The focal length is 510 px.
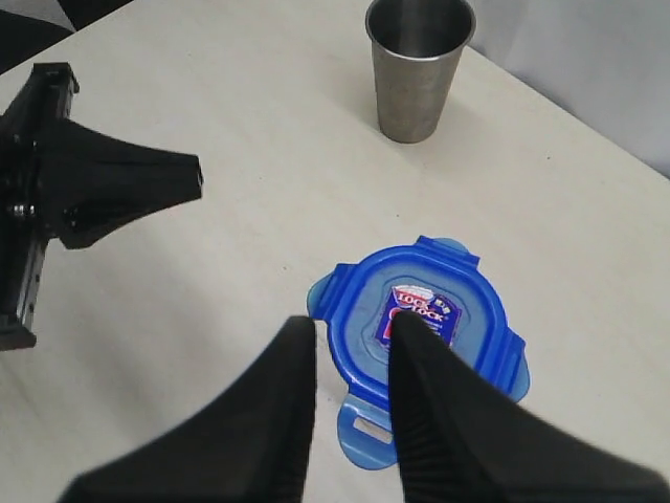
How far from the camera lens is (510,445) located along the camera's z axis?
0.064 metres

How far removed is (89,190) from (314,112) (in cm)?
34.7

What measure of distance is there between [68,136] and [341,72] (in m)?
0.386

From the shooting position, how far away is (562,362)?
1.332ft

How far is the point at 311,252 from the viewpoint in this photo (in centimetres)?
46.4

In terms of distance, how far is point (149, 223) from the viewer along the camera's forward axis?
488 millimetres

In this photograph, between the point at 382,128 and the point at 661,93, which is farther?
the point at 382,128

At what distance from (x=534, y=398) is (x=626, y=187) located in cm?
22.1

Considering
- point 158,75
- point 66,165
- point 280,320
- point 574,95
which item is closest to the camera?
point 66,165

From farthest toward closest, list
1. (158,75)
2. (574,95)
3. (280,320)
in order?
(158,75) → (574,95) → (280,320)

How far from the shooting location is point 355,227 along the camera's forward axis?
474mm

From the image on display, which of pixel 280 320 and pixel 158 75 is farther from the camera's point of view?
pixel 158 75

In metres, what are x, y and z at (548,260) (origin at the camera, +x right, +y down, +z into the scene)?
(0.185, 0.026, 0.448)

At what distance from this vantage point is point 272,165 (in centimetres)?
51.4

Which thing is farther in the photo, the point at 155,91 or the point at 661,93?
the point at 155,91

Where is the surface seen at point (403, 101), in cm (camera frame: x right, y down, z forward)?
(6.1, -11.5, 45.8)

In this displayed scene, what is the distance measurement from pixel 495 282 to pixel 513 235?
50 millimetres

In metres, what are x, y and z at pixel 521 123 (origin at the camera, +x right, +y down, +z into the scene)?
(0.189, -0.108, 0.521)

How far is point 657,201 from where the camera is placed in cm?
47.0

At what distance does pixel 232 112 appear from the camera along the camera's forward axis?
0.551 metres

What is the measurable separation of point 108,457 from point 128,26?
0.482 meters

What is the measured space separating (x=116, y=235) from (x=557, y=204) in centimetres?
40.8

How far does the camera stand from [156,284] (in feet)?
1.499
